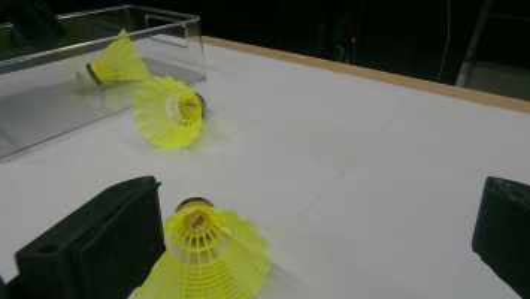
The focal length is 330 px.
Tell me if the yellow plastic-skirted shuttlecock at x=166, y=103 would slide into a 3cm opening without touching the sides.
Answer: no
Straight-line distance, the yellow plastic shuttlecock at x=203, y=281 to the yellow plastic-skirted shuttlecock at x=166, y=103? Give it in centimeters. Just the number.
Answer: 18.4
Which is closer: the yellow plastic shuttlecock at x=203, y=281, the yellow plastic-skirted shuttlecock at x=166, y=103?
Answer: yellow plastic shuttlecock
